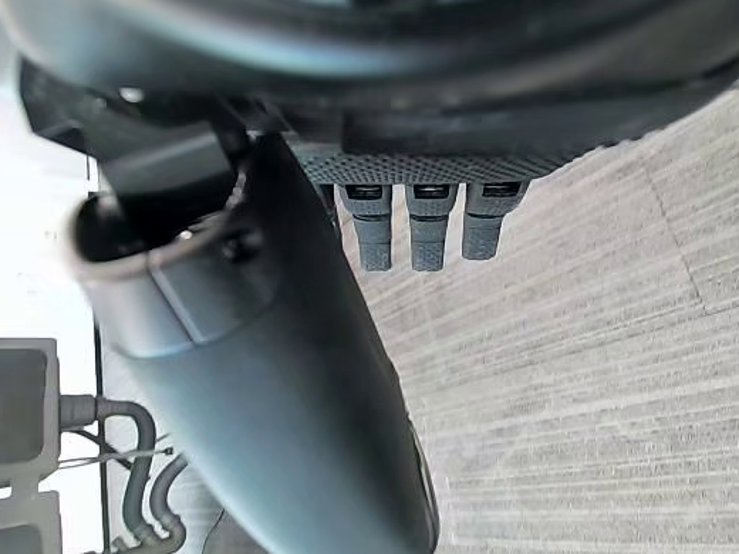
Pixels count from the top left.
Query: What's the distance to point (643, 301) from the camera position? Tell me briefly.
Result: About 53.6 centimetres.
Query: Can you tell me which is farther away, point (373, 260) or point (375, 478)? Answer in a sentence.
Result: It would be point (373, 260).
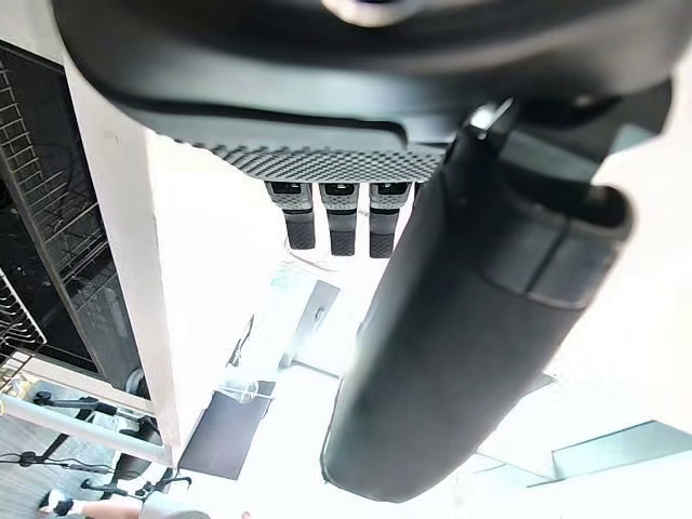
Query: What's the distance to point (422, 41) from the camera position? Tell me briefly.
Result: About 3.9 centimetres.
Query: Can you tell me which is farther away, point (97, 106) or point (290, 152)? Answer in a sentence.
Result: It would be point (97, 106).
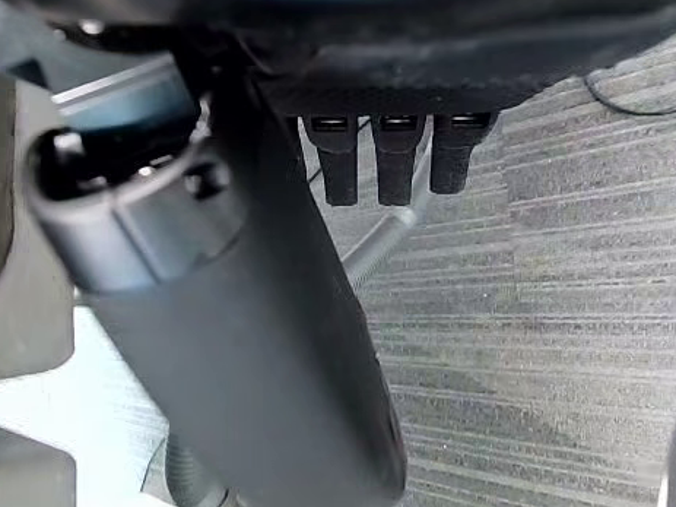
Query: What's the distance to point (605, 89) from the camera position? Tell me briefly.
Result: About 54.8 centimetres.
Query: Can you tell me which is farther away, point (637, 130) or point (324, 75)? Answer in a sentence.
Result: It would be point (637, 130).
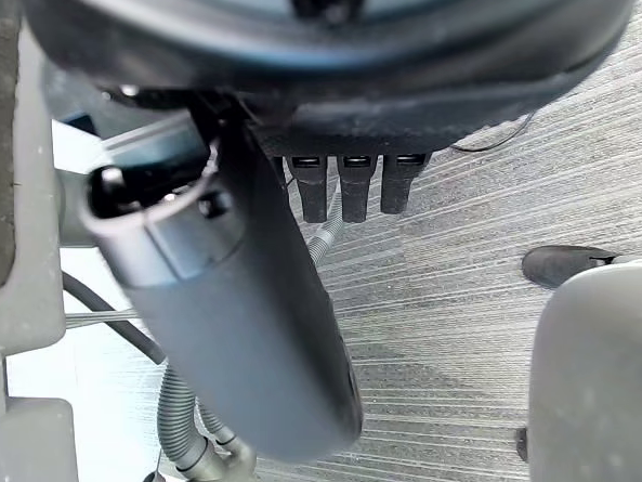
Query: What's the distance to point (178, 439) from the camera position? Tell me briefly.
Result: About 40.9 centimetres.
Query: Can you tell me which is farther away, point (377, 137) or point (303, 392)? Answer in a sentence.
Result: It would be point (377, 137).
